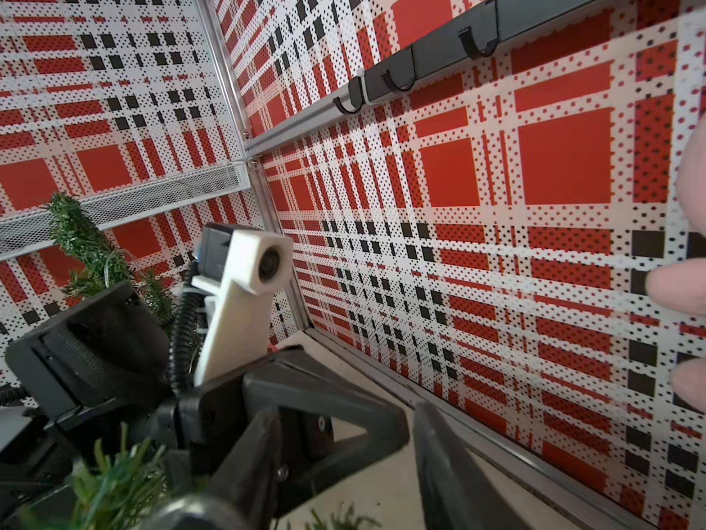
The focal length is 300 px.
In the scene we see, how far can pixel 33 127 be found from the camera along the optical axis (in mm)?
508

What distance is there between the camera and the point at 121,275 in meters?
0.319

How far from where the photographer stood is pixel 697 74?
7.65 inches

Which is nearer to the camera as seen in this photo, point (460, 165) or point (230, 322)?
point (230, 322)

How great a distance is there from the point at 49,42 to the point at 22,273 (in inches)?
15.11

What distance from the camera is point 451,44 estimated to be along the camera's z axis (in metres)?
0.255

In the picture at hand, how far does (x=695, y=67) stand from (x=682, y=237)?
0.109 meters

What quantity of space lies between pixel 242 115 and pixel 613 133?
2.244 feet

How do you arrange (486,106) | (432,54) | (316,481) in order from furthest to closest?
(486,106)
(432,54)
(316,481)

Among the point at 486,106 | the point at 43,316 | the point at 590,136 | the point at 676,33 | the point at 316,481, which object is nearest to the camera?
the point at 316,481

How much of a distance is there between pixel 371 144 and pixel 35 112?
59.8 cm

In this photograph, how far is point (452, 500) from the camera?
67 millimetres

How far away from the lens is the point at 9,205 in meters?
0.505

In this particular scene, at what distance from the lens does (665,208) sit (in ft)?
0.765

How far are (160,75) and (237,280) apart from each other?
0.676 meters

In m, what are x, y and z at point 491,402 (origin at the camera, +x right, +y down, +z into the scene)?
(0.207, 0.192, 0.466)

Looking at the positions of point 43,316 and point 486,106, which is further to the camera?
point 43,316

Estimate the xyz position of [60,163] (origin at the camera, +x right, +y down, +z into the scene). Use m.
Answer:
(-0.541, -0.175, 0.535)

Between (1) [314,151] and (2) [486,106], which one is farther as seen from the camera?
(1) [314,151]

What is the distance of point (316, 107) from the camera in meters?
0.432

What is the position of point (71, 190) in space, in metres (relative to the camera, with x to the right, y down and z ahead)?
(-0.532, -0.132, 0.550)

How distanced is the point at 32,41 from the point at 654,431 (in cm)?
100.6

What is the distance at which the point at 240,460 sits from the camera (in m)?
0.071
